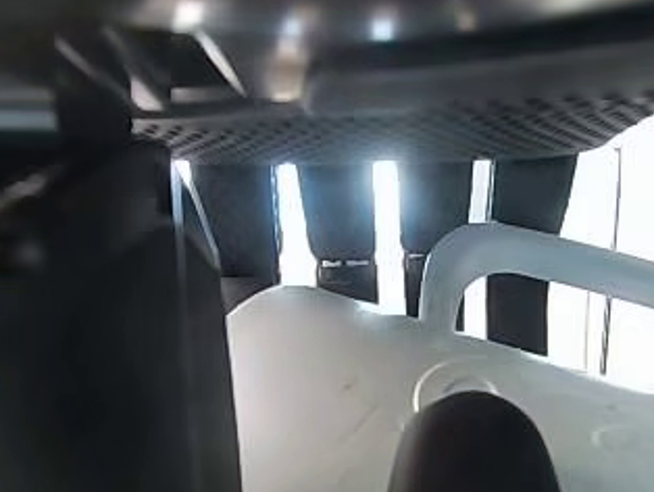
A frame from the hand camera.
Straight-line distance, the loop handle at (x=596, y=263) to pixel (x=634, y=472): 2 in.
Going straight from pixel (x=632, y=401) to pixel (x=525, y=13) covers 2 in.
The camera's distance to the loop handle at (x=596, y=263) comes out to 4 in.
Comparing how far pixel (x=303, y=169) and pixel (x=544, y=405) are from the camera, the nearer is pixel (x=544, y=405).
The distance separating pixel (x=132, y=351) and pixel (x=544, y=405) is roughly 2 in.
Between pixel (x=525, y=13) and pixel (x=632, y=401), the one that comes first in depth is pixel (x=525, y=13).
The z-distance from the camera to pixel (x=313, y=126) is 3 in.
